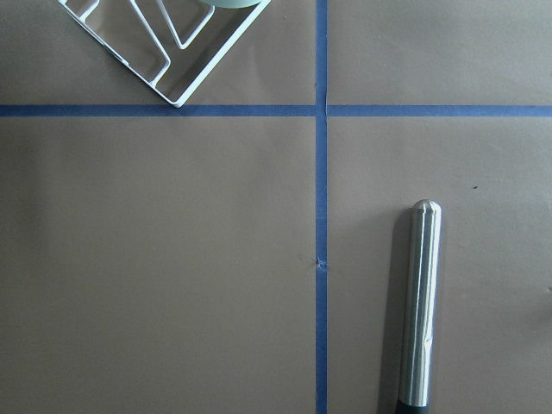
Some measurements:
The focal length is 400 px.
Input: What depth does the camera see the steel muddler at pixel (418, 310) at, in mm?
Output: approx. 337 mm
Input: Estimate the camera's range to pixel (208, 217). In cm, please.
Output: approx. 34.4 cm
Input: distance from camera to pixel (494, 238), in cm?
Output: approx. 35.3 cm
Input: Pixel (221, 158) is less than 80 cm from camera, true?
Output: yes
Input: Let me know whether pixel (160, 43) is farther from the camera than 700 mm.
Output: no
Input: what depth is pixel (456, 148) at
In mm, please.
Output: approx. 349 mm
